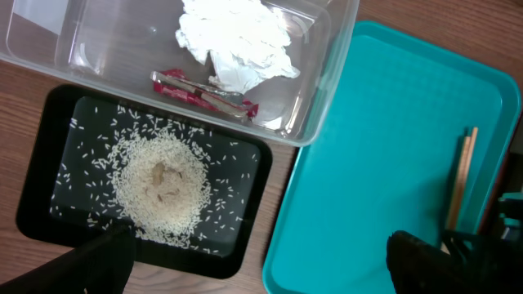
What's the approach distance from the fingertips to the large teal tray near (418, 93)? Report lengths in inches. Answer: 12.4 inches
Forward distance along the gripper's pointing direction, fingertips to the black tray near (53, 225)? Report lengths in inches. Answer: 7.5 inches
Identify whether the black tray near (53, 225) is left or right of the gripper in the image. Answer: Left
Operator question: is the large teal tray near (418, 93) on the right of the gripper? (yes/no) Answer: Yes
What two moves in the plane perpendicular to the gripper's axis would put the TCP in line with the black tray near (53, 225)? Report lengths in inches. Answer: Left 10.7 inches, then down 6.7 inches
